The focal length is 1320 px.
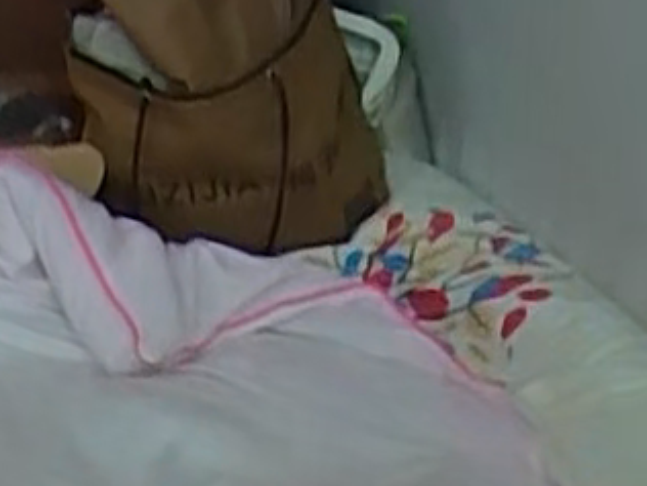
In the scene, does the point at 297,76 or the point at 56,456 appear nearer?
the point at 56,456

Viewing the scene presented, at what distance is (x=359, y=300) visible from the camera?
115.8 cm

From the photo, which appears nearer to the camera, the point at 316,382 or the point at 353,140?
the point at 316,382

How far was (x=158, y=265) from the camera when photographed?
120.2 cm

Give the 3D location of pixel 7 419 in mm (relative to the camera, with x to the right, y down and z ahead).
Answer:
(-257, 143, 1054)

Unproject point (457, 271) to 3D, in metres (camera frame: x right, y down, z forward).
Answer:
(0.125, 0.027, 1.247)

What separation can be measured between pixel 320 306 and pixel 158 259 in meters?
0.16

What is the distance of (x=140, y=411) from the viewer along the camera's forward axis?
1.02 metres

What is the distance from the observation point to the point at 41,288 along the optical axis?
1.20 m

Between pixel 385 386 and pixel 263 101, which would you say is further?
pixel 263 101

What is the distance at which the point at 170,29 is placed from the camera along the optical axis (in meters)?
1.32

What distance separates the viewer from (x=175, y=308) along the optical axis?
47.12 inches

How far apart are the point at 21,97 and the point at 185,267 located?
0.51 meters

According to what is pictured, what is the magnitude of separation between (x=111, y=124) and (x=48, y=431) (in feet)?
1.27

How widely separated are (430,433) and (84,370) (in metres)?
0.31

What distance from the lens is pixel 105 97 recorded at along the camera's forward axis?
50.68 inches

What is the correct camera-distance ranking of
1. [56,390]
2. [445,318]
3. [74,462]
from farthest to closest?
1. [445,318]
2. [56,390]
3. [74,462]

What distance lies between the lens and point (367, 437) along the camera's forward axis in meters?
1.01

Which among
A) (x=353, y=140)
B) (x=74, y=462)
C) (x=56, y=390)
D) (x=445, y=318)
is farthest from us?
(x=353, y=140)

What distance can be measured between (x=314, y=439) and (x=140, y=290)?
0.26 metres

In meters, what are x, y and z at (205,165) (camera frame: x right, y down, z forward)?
(-0.117, -0.077, 1.310)

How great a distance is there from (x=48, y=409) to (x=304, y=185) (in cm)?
36.3

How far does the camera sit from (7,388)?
3.607 feet
